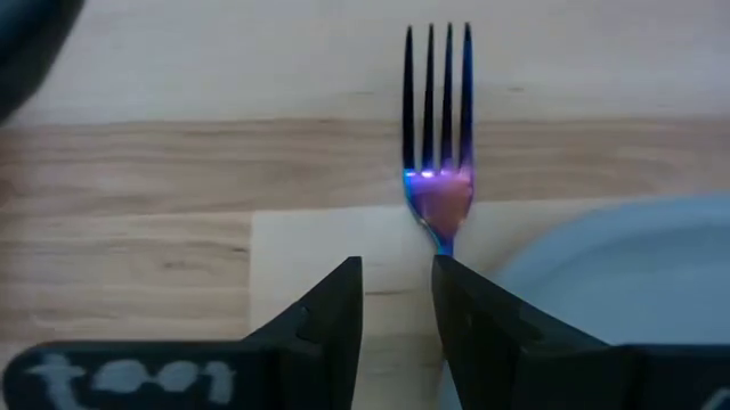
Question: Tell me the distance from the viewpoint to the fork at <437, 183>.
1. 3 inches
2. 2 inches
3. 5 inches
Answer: 3

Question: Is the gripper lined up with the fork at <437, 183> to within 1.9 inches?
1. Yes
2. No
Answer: 1

